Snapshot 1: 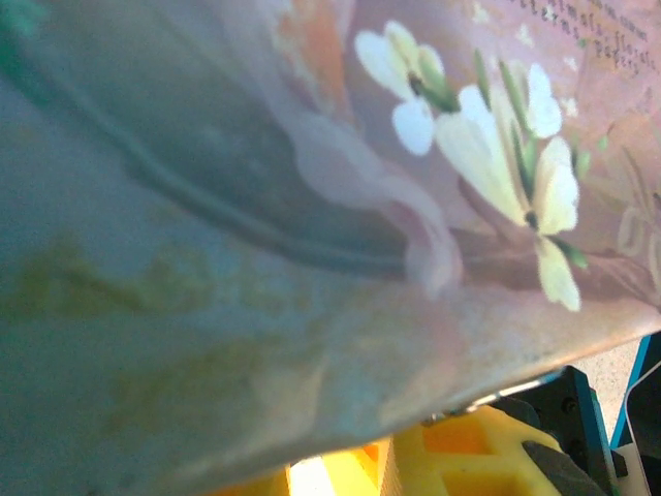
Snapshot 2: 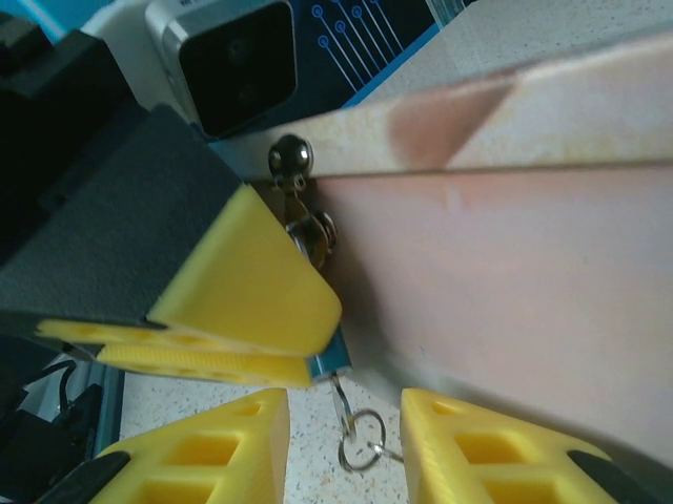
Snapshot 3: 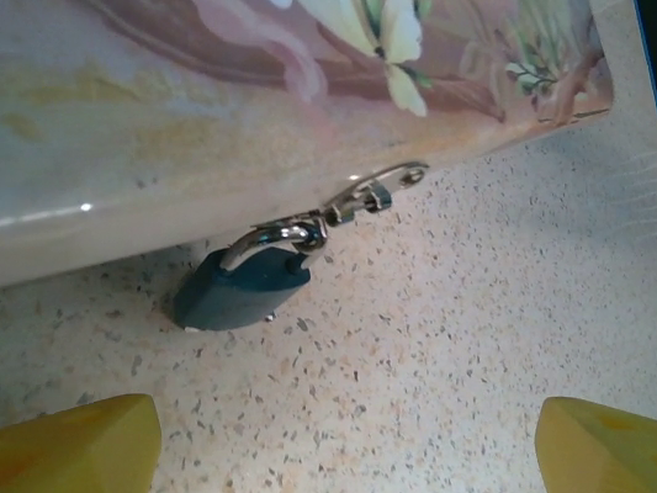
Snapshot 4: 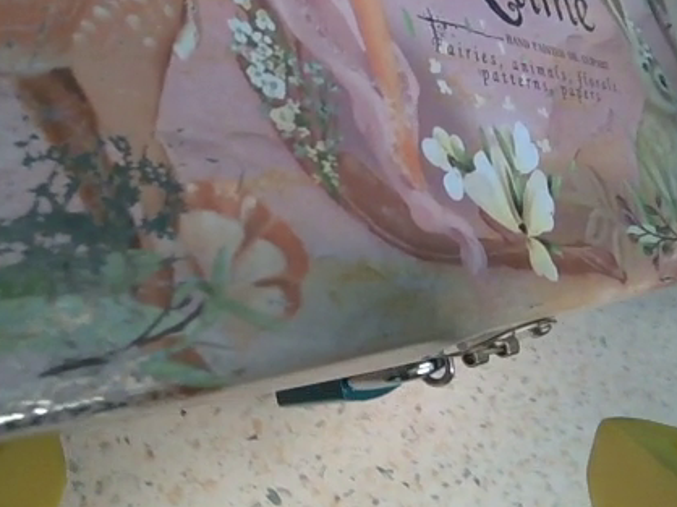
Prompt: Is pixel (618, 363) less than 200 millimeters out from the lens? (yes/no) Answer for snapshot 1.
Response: No.

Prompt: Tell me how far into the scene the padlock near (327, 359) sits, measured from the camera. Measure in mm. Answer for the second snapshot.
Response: Depth: 100 millimeters.

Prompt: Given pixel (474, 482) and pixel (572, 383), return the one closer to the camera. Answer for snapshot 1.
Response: That's pixel (474, 482).

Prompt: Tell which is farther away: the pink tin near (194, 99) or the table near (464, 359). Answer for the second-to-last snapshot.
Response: The table is further.

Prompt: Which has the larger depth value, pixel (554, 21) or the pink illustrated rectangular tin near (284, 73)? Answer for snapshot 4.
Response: Pixel (554, 21) is farther.

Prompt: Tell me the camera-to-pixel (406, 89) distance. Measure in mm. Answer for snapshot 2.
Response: Around 549 millimeters.

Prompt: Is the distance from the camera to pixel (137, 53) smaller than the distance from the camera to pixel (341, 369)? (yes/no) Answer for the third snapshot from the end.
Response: No.

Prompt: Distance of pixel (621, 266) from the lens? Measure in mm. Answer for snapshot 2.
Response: Around 64 millimeters.

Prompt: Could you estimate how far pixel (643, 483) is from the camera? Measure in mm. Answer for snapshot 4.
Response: It's 82 millimeters away.

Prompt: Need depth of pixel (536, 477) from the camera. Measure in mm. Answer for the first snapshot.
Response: Somewhere near 53 millimeters.

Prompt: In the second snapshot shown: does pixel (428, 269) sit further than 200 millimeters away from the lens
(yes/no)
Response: No.

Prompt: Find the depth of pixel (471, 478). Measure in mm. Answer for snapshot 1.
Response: Roughly 56 millimeters from the viewpoint.

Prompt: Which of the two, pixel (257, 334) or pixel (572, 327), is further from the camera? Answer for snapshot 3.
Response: Pixel (572, 327) is further away.

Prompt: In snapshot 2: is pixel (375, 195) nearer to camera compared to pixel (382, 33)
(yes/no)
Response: Yes.

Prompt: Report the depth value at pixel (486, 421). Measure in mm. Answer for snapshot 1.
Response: About 68 millimeters.

